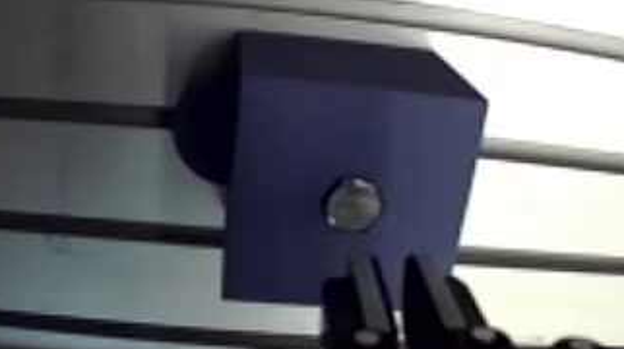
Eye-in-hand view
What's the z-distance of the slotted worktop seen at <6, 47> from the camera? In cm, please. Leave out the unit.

26.8

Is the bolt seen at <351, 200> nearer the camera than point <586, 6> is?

Yes.

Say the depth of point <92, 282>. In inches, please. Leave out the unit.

12.2

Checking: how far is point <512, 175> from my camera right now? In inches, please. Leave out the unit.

12.1

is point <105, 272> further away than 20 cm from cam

Yes.

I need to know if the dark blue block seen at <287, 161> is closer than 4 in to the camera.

No.

